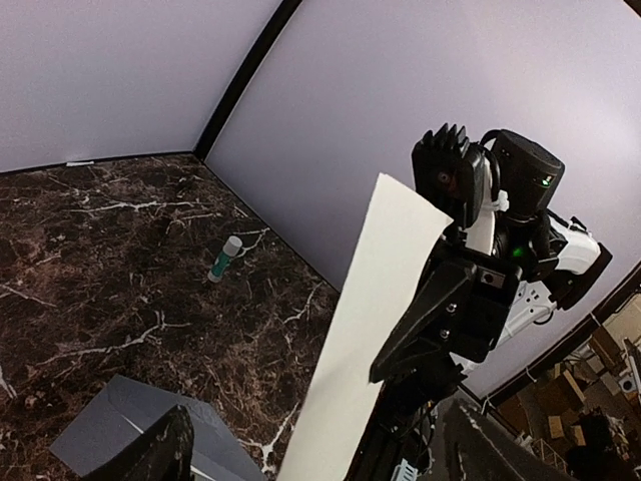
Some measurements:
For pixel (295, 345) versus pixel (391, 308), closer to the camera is pixel (391, 308).
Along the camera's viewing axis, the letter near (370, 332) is 0.149 metres out.
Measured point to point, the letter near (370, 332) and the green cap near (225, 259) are 0.419 metres apart.
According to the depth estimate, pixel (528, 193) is 0.221 metres from the camera.
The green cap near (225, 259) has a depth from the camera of 0.535 metres.
